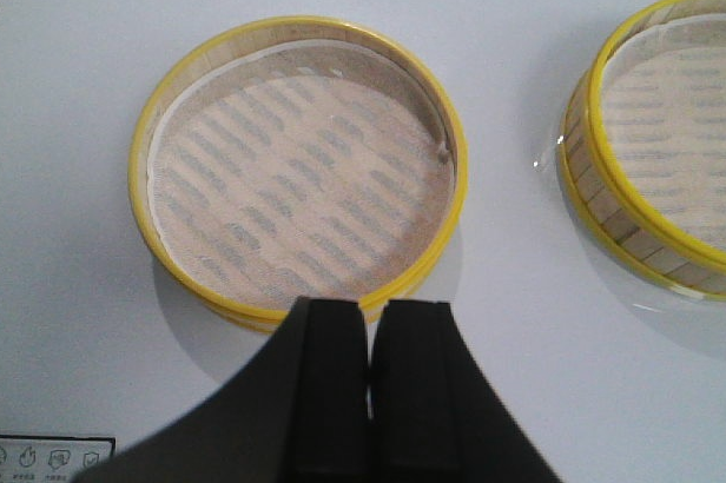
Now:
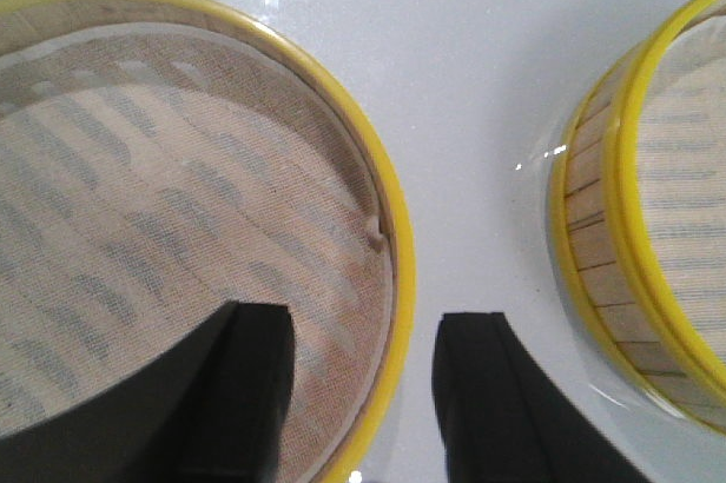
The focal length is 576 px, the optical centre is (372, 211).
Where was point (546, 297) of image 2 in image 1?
[556, 205]
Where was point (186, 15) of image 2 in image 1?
[336, 34]
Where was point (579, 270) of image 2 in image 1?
[574, 180]
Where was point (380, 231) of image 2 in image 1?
[446, 148]
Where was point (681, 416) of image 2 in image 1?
[651, 278]
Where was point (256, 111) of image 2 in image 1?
[371, 88]
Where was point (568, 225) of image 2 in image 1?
[567, 154]
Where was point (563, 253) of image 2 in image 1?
[566, 175]
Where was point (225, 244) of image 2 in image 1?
[355, 160]
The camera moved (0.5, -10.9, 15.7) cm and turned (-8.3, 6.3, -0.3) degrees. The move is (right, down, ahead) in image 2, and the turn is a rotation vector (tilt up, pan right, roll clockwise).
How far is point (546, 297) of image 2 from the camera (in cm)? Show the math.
Match in image 1: (556, 205)
Lens distortion: small
Without the rotation = (556, 205) rotated by (8.3, -6.3, 0.3) degrees = (490, 123)
Shift in y = 123 - 297 = -174 px
Pixels from centre = 123 - 211 = -88 px
Depth = (focal length × move down - pixels from centre × move ahead) / shift = (576 × (-10.9) - (-88) × 15.7) / (-174) = (-6278.4 - (-1381.6)) / (-174) = -4896.8 / (-174) = 28.1 cm
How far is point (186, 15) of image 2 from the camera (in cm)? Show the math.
Match in image 1: (336, 34)
Lens distortion: small
Without the rotation = (336, 34) rotated by (8.3, -6.3, 0.3) degrees = (269, -66)
Shift in x = 269 - 186 = 83 px
Pixels from centre = 269 - 372 = -103 px
Depth = (focal length × move right - pixels from centre × move ahead) / shift = (576 × 0.5 - (-103) × 15.7) / 83 = (288 - (-1617.1)) / 83 = 1905.1 / 83 = 23.0 cm
